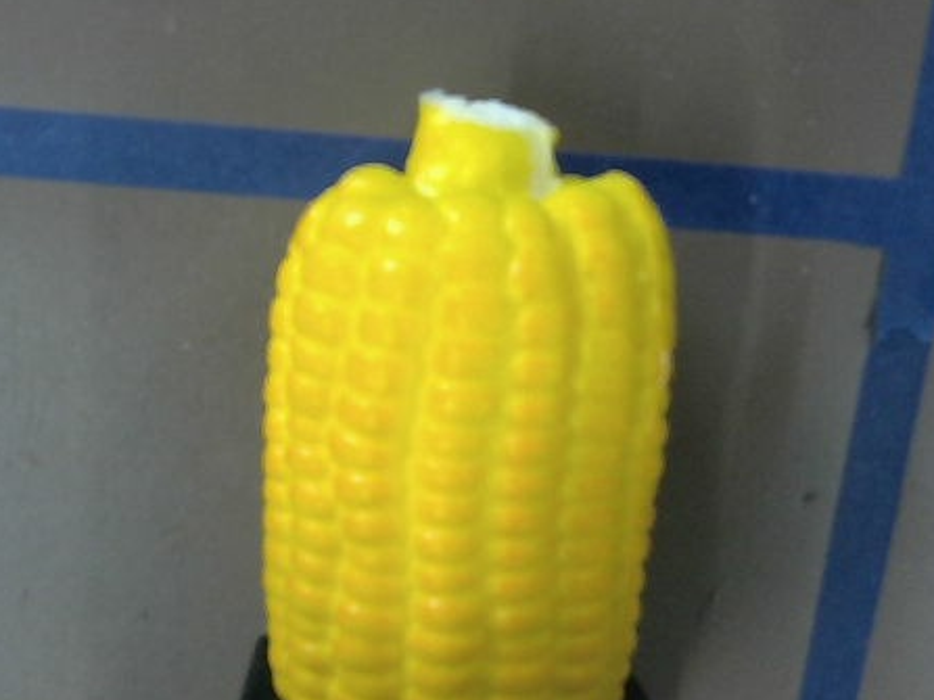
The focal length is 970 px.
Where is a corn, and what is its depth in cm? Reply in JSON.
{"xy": [473, 312], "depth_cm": 10.6}
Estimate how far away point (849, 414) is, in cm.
15.5
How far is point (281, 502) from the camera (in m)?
0.120
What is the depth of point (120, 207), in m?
0.147
